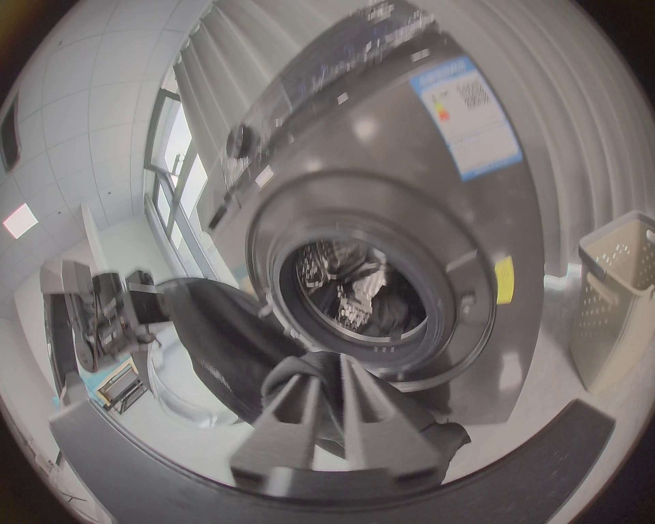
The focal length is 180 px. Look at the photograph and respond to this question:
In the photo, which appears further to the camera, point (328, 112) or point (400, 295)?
point (400, 295)

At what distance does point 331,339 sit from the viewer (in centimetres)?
40.7

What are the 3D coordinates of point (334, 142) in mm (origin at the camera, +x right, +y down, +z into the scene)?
(7, -130, 172)

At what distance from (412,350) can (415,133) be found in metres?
0.318

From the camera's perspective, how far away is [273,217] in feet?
0.912

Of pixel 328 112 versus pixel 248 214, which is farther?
pixel 248 214

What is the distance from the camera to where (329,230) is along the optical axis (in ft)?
0.765

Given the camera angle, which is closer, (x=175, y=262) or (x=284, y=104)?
(x=284, y=104)

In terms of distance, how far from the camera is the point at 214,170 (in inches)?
11.75

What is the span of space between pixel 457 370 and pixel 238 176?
0.483 metres

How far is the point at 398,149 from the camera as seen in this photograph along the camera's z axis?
0.147 meters

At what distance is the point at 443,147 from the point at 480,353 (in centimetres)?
27.5

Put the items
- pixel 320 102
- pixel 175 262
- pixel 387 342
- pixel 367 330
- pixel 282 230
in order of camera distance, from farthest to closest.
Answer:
pixel 175 262 → pixel 367 330 → pixel 387 342 → pixel 282 230 → pixel 320 102

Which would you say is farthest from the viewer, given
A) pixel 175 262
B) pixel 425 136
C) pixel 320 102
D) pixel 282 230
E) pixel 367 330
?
pixel 175 262

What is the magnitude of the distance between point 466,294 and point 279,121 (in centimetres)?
31.1

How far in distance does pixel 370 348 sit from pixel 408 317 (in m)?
0.113

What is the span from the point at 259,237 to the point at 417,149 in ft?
0.940

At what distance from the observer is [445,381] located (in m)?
0.246

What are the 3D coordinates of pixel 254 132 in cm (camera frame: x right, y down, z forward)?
(-10.5, -18.4, 20.7)

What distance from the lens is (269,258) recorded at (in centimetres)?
33.7

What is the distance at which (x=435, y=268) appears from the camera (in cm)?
18.9

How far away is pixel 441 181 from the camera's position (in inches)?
5.59

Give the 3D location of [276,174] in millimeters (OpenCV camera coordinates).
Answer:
(-72, -121, 227)
